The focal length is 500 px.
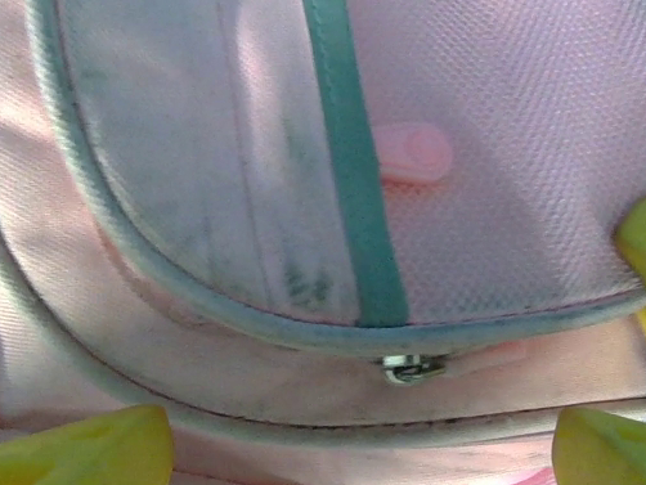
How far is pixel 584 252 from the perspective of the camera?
4.19 inches

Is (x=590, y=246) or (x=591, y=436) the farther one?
(x=590, y=246)

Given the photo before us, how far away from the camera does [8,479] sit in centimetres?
7.4

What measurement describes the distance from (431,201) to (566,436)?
51 millimetres

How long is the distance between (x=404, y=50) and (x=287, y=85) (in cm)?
2.9

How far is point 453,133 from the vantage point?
0.108 m

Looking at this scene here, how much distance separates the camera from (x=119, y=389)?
107 millimetres

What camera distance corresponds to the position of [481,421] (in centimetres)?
11.6

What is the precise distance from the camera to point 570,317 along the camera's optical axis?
102 mm

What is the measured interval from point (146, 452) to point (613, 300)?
0.321 feet

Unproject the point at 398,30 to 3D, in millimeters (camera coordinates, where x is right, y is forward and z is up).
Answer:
(17, 112, 48)

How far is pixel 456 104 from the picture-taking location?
0.359 ft

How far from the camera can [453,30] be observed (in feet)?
0.374

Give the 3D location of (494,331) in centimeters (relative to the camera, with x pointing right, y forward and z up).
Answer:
(3.5, 9.9, -1.8)

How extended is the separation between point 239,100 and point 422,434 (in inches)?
3.28

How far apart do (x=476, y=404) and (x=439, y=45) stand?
8.4 centimetres

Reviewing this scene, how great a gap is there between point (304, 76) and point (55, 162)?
0.053 meters

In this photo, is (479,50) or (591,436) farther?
(479,50)

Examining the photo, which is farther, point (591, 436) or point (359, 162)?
point (359, 162)

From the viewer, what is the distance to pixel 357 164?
99 mm

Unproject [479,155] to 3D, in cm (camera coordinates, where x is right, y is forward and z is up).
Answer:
(3.4, 10.7, 1.9)
